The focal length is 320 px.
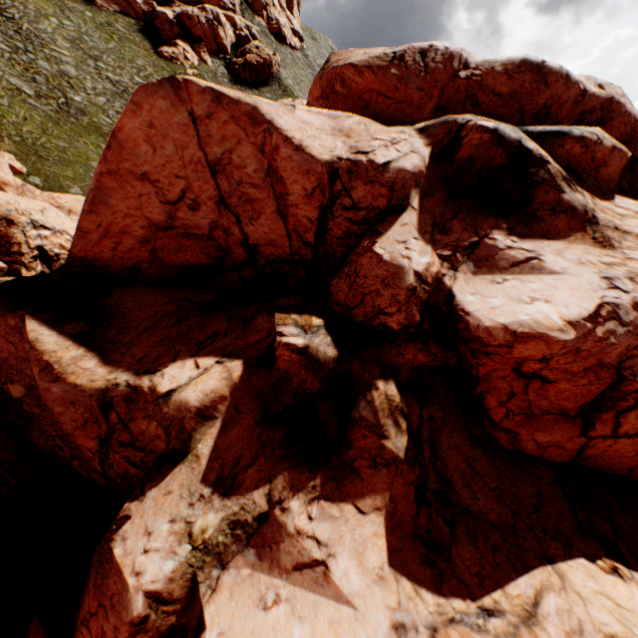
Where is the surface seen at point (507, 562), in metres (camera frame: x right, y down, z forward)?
(6.30, 8.12, 10.63)

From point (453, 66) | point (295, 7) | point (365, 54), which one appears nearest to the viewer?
point (453, 66)

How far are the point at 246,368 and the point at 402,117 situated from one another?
2136cm

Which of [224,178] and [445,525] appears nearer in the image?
[445,525]

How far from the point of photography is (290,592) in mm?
10844

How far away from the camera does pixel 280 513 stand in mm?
12180

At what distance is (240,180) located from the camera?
61.0 ft

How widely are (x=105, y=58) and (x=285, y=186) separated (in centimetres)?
4153

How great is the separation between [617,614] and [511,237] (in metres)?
14.7

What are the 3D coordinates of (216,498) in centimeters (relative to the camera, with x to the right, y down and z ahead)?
(-404, 711, 1261)

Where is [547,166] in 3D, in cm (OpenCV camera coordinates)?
(1244, -827, 1734)

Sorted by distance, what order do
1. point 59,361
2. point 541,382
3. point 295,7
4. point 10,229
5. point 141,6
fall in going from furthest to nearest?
point 295,7
point 141,6
point 10,229
point 59,361
point 541,382

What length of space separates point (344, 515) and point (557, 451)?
9.42 metres

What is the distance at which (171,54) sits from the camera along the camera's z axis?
46.5 m

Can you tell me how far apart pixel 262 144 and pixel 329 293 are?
30.1 ft

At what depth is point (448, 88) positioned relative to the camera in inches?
860

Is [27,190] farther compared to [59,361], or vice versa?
[27,190]

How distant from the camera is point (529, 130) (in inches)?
738

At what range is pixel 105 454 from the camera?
48.5 feet

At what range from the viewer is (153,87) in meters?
17.2

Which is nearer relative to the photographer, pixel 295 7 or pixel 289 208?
pixel 289 208

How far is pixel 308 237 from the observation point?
744 inches

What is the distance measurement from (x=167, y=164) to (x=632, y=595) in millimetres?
26514
